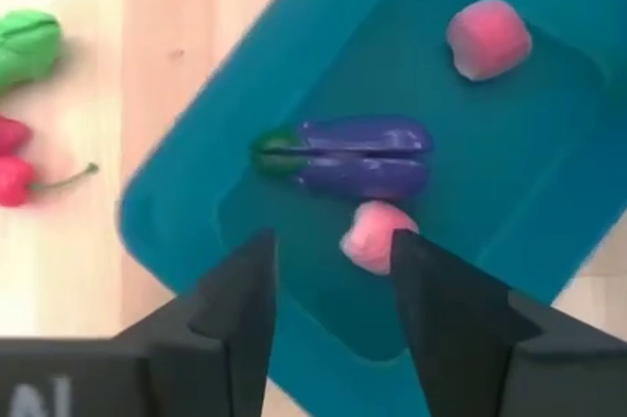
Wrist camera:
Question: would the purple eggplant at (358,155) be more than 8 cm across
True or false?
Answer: False.

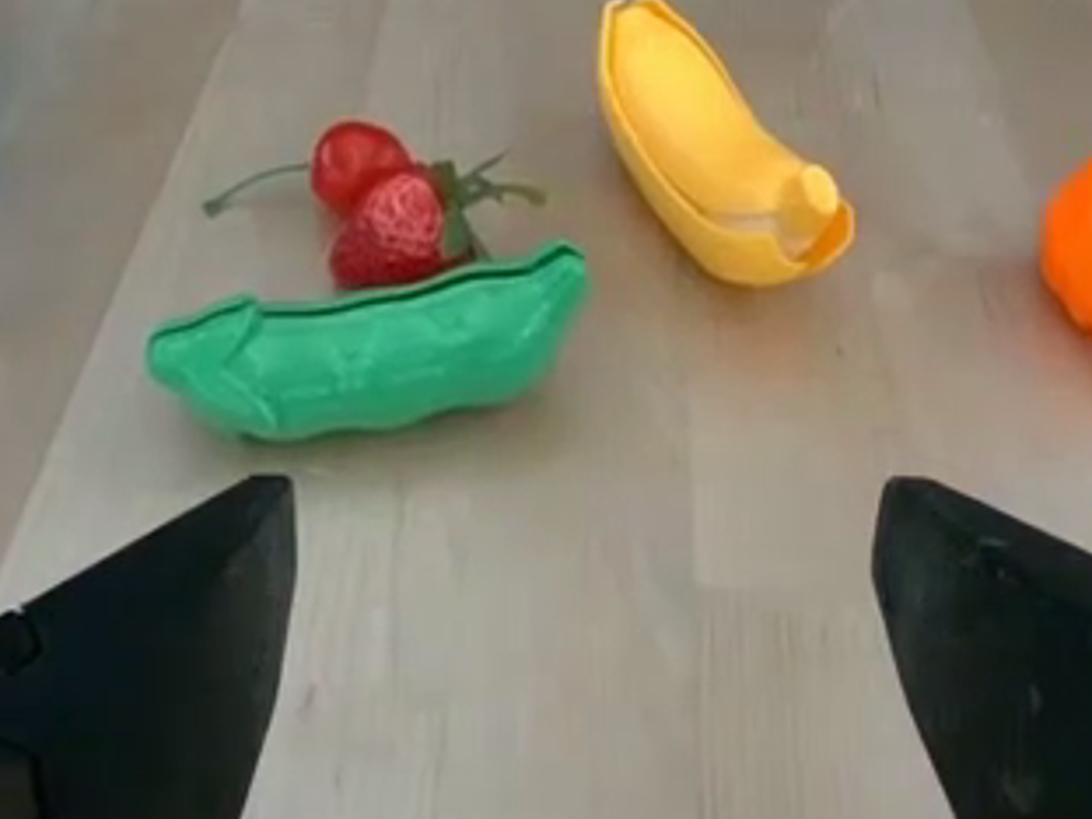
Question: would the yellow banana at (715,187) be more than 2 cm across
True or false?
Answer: True.

